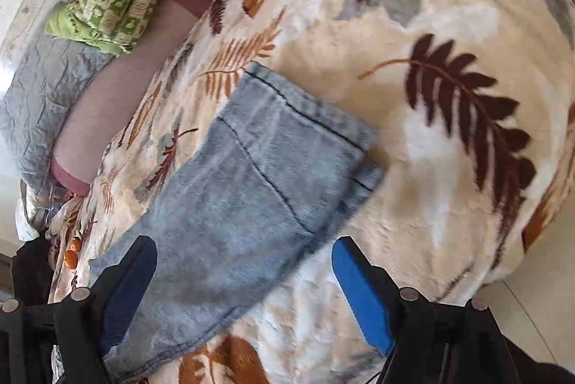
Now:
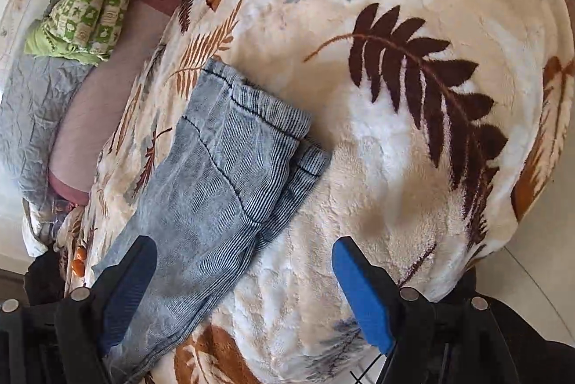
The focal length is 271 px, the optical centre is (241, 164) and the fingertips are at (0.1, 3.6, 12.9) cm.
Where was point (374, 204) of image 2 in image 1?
[424, 222]
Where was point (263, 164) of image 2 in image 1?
[322, 174]
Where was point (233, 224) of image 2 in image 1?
[279, 233]
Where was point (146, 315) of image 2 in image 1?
[153, 319]
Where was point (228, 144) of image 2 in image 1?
[277, 149]
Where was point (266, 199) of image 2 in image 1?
[325, 209]
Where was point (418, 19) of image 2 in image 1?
[471, 55]
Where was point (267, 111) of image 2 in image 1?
[334, 121]
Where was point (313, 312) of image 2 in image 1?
[350, 325]
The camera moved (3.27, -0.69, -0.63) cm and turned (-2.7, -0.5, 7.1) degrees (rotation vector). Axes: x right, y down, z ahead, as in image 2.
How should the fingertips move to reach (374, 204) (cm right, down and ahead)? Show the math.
Same point in image 1: (424, 222)
Lens distortion: too large to triangulate
Depth by eye: about 12.1 cm
Right of the camera: about 6.6 cm
Down from the camera: about 2.0 cm
From the fingertips = (right, down, depth) - fingertips = (6.6, 2.0, 12.1) - (0.1, 3.6, 12.9) = (6.5, -1.6, -0.8) cm
If I closed now, would that point be between the fingertips? no
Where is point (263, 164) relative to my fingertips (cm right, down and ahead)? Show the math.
Same point in image 1: (322, 174)
Lens distortion: small
Corrected for the turn = (322, 174) rotated by (2.7, 0.5, -7.1) degrees = (324, 151)
Parallax in x = 324 - 263 = 61 px
Pixels from centre = 324 - 241 = 83 px
Depth = (focal length * move right - pixels from centre * move ahead) / parallax = (271 * 3.27 - 83 * (-0.63)) / 61 = (886.17 - (-52.29)) / 61 = 938.46 / 61 = 15.4 cm
Right of the camera = (x - centre x) * depth / focal length = (263 - 241) * 15.4 / 271 = 1.3 cm
Down from the camera = (y - centre y) * depth / focal length = (164 - 164) * 15.4 / 271 = 0.0 cm
From the fingertips = (right, down, depth) - fingertips = (1.3, 0.0, 15.4) - (0.1, 3.6, 12.9) = (1.2, -3.6, 2.5) cm
If I closed now, would that point be between the fingertips? no
